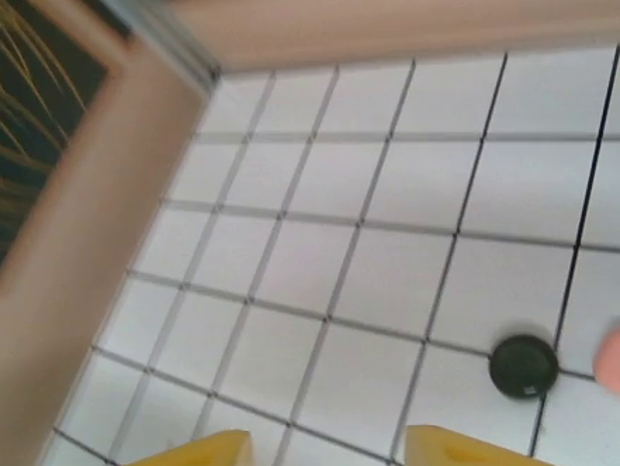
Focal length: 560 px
width of the lid in scene - 5 centimeters.
the lid camera range - 40 centimeters.
